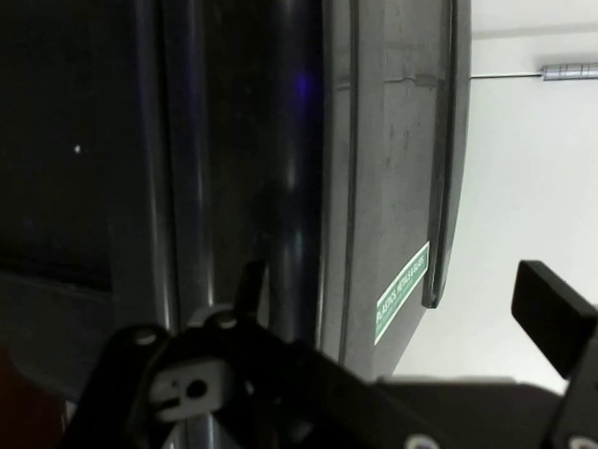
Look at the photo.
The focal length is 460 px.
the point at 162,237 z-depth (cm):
18.6
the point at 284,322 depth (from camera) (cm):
20.1
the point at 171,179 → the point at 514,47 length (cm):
59.5
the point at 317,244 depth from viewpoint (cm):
18.6
